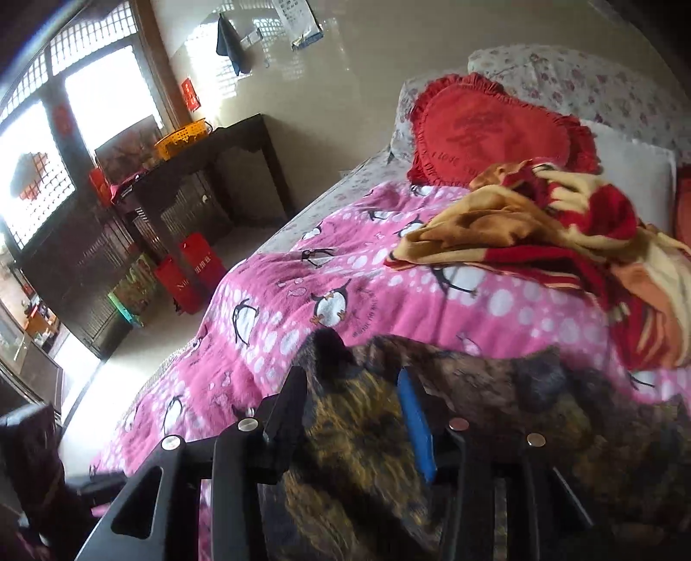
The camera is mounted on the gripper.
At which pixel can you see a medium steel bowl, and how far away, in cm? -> not in the image
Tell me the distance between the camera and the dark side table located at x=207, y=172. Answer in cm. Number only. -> 174.9
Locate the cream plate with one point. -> not in this picture
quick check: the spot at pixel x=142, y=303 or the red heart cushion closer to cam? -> red heart cushion
